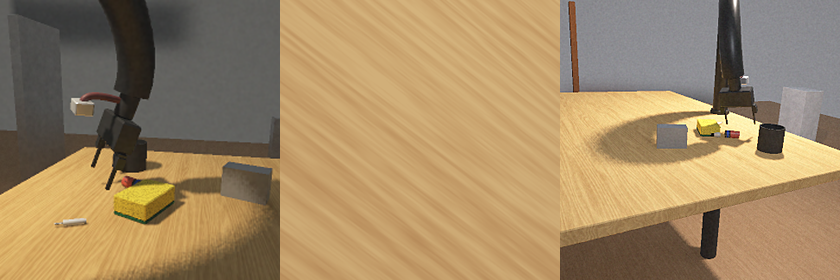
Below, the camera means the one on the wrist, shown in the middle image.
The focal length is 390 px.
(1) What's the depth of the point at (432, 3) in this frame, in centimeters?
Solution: The camera is 18.5 cm from the point at (432, 3).
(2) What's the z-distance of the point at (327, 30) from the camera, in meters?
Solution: It's 0.177 m away.
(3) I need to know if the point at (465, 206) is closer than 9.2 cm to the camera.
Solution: no
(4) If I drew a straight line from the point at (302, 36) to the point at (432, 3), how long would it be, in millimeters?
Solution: Roughly 61 mm.
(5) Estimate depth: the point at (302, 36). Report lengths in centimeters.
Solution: About 17.5 cm from the camera.
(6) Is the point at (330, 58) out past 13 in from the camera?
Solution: no
